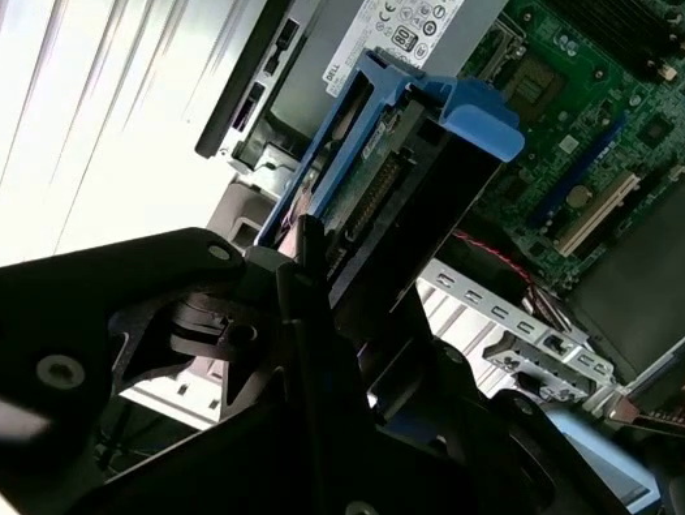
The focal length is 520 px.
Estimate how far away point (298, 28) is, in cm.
25.1
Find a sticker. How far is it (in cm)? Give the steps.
Location: (417, 24)
Edge pixels: (354, 18), (425, 62)
Apparent span = √((425 - 354)² + (62 - 18)²) = 84 px
Real span ≈ 4.3 cm
Depth = focal length × real span / apparent span = 520 × 4.3 / 84 = 26.6 cm
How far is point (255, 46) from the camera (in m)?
0.25
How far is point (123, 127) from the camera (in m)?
0.44
